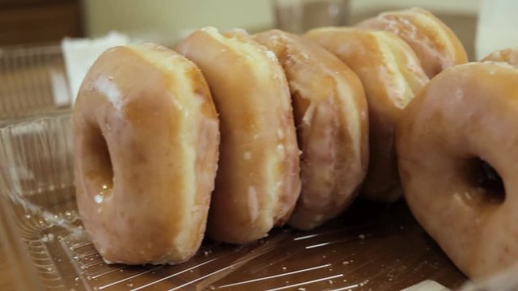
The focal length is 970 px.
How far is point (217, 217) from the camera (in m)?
0.418
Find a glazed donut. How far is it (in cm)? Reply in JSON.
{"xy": [145, 154], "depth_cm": 38.6}
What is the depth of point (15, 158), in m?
0.511
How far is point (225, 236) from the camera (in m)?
0.425
